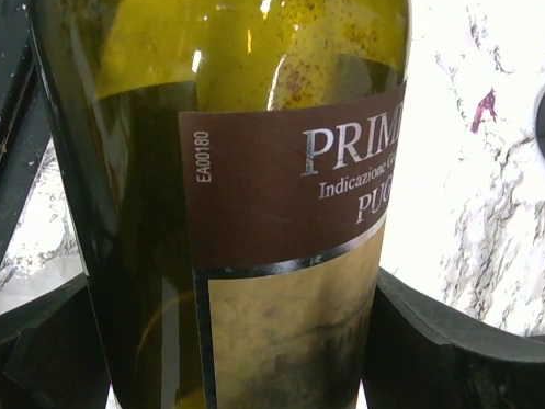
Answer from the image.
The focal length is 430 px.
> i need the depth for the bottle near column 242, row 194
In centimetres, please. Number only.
6.6
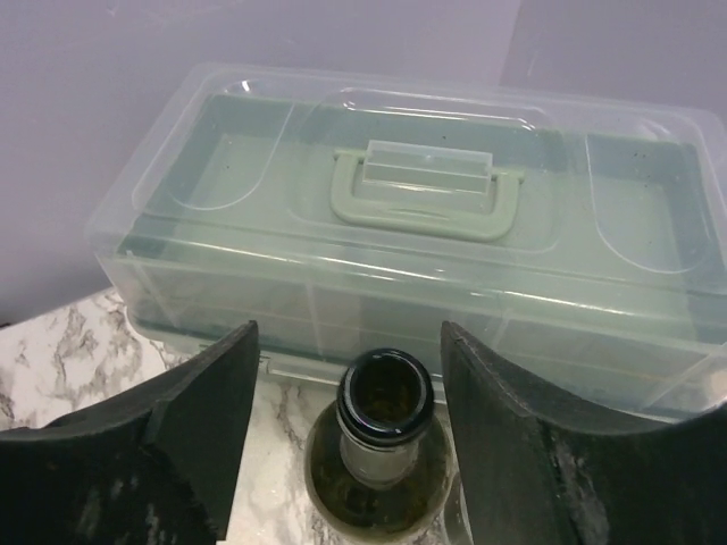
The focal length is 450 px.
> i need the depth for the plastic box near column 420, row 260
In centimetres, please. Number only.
24.8
